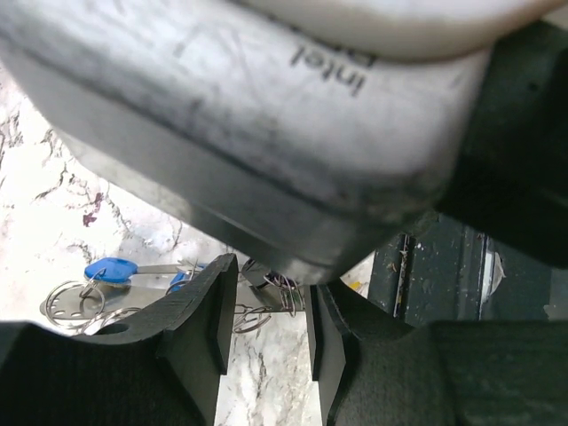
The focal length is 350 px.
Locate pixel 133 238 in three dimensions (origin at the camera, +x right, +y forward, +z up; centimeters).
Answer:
(-10.8, 24.3, -1.5)

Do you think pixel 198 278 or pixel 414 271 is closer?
pixel 198 278

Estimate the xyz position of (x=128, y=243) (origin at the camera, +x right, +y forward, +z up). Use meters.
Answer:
(-0.111, 0.242, -0.018)

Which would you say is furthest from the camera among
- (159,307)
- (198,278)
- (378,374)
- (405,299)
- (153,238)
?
(405,299)

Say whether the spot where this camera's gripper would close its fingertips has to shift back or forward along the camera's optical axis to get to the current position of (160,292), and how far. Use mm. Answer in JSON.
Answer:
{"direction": "forward", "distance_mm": 76}

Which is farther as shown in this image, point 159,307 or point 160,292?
point 160,292

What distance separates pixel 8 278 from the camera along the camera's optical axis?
227 millimetres

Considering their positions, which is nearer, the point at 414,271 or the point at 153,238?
the point at 153,238

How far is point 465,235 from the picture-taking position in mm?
286

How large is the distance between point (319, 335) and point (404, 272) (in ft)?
0.643

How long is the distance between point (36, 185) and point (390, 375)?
0.272 meters

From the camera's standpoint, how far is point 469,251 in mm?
284

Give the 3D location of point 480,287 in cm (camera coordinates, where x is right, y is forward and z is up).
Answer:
(15.7, 27.9, -5.6)

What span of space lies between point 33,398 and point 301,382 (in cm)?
23.6

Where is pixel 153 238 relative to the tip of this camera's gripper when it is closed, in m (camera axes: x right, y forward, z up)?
(-0.088, 0.096, 0.004)

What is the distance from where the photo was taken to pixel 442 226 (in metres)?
0.285

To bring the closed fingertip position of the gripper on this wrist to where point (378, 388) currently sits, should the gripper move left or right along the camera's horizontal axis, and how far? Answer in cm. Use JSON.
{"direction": "right", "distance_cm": 2.0}

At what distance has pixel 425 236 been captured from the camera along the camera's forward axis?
0.927 ft

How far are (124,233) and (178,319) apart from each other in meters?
0.187

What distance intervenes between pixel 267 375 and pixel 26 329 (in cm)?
23.3

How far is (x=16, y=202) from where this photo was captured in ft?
0.769

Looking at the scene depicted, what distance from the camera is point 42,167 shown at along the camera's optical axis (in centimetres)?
24.0

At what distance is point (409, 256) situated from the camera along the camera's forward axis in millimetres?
281

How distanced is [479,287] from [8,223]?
1.151 feet

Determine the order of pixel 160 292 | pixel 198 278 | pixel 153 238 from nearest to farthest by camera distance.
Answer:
pixel 198 278, pixel 160 292, pixel 153 238

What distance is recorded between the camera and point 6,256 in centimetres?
22.9

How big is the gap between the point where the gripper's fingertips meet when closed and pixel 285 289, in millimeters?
59
